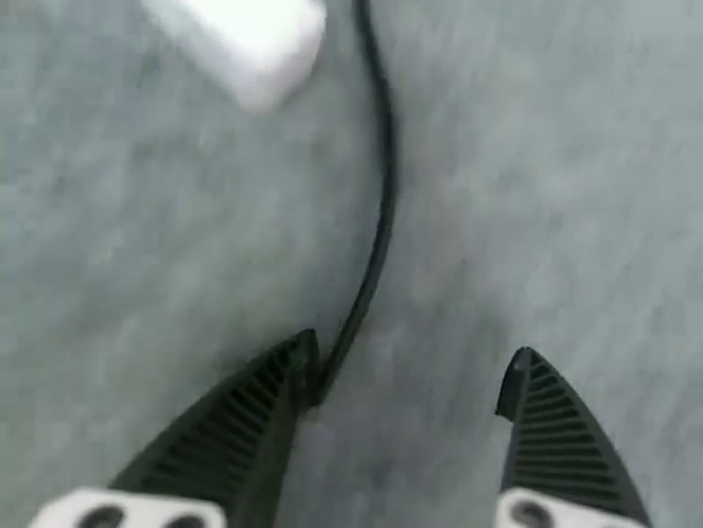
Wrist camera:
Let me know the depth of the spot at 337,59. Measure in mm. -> 135
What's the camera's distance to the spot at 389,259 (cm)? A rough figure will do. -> 13
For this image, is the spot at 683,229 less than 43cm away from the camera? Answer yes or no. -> yes
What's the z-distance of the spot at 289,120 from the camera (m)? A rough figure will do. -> 0.13
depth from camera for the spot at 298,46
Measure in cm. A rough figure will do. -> 11
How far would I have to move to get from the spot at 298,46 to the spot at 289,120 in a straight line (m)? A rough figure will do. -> 0.02
